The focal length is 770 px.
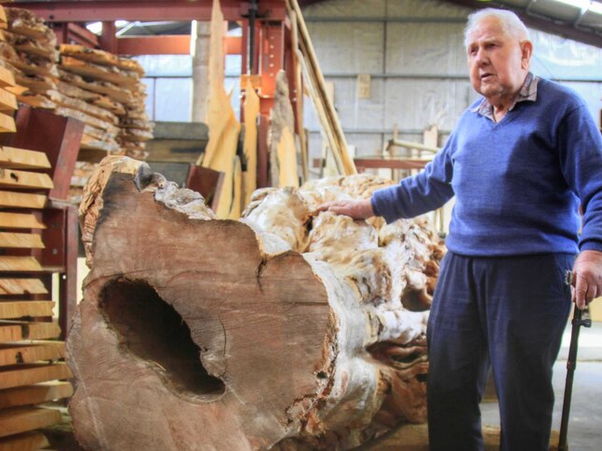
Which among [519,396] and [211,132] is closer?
[519,396]

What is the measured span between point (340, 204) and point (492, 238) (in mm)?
932

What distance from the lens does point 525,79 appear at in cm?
276

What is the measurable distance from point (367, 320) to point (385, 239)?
0.84 meters

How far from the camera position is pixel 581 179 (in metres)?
2.59

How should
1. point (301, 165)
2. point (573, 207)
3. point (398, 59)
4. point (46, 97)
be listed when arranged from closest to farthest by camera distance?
point (573, 207)
point (46, 97)
point (301, 165)
point (398, 59)

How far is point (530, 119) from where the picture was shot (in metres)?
2.70

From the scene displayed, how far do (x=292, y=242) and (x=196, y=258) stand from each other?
114 centimetres

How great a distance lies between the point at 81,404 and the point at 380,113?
54.1ft

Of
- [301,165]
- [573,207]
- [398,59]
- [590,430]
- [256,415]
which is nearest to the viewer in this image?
[256,415]

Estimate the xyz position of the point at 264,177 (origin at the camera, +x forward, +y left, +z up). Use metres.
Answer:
(7.41, 0.35, 0.47)

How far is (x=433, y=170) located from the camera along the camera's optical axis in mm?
3258

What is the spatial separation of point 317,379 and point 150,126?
5.88 m

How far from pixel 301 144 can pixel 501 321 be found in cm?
566

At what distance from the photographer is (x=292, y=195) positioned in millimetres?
3633

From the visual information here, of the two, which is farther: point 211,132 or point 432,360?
point 211,132

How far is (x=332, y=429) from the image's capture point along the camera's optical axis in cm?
300

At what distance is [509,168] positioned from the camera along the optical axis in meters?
2.72

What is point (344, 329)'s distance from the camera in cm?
252

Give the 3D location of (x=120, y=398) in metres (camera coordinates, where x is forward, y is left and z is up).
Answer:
(2.45, 0.58, -0.55)

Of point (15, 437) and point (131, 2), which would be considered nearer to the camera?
point (15, 437)

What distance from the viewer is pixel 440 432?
298 cm

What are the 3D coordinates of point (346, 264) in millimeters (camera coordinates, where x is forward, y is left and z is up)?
(3157, -187, -160)
